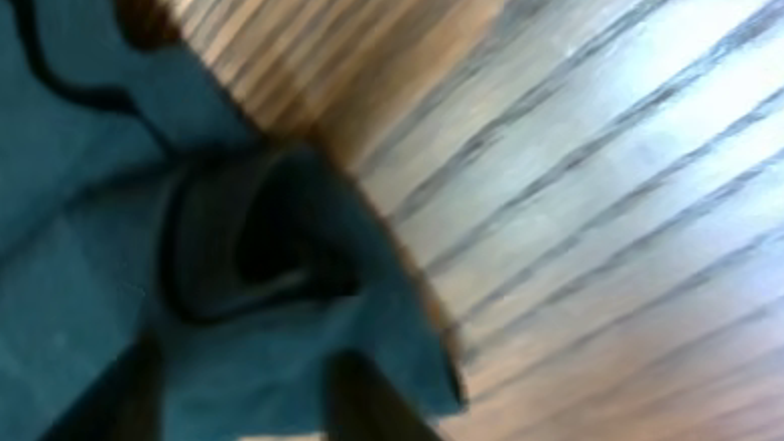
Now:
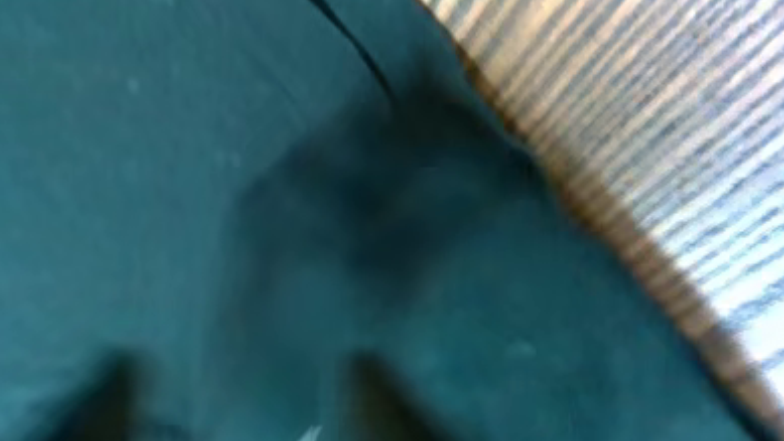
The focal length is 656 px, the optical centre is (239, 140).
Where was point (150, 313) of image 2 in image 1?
out of view
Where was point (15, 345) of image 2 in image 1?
out of view
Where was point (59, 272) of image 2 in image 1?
out of view
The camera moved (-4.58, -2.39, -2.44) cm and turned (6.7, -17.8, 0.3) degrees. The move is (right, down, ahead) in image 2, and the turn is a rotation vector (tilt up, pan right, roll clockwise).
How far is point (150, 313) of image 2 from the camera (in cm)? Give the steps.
Match in image 1: out of view, so can't triangulate
Estimated depth ~ 20.7 cm
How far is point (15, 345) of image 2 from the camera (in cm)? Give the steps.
Match in image 1: out of view, so can't triangulate
Estimated depth ~ 26.6 cm
